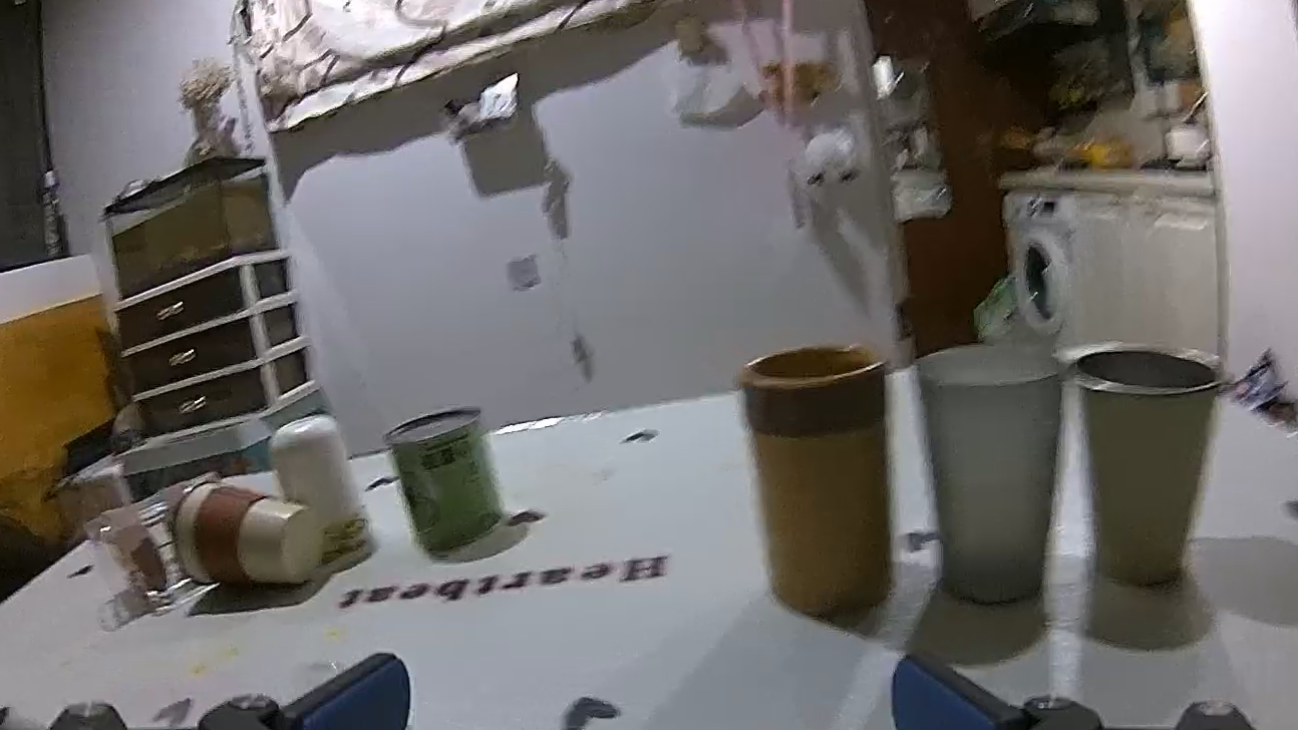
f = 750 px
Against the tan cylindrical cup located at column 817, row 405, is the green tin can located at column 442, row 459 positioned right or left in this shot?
Left
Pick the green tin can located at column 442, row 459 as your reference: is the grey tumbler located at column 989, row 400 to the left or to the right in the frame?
Right
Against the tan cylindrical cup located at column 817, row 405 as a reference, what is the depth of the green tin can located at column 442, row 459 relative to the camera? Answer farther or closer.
Farther
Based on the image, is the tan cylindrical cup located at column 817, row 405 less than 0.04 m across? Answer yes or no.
No
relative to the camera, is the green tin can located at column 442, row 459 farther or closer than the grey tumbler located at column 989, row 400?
Farther
